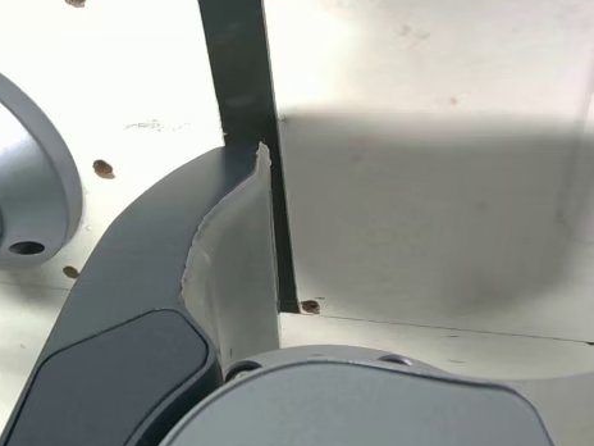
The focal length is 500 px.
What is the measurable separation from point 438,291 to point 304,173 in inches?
2.87

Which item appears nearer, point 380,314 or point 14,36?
point 14,36

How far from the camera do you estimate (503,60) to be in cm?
14.2

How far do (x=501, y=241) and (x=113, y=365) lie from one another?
0.149m

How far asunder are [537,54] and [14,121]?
0.170 metres

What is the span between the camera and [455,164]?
0.540 feet

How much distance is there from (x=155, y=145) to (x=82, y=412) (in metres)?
0.129

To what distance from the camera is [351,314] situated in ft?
0.714

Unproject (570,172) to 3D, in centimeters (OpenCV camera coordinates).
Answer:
(8.5, -1.6, 16.0)

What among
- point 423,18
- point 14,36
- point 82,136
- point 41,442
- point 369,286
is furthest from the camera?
point 369,286

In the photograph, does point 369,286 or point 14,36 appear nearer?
point 14,36

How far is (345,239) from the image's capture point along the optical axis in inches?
7.56

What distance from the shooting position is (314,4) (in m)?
0.139

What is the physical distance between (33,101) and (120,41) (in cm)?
4.7

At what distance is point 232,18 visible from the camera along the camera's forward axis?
14.5 centimetres

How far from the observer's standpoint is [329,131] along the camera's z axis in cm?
16.4

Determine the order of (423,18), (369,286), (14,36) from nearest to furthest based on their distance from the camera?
(423,18) → (14,36) → (369,286)

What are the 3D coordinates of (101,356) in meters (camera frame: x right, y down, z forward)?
(-0.028, 0.019, 0.071)

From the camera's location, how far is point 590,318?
197 millimetres

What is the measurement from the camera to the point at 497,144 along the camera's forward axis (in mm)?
158

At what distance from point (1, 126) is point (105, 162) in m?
0.038

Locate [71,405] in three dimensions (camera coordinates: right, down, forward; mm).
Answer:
(-30, 24, 65)

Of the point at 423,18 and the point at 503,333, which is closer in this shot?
the point at 423,18
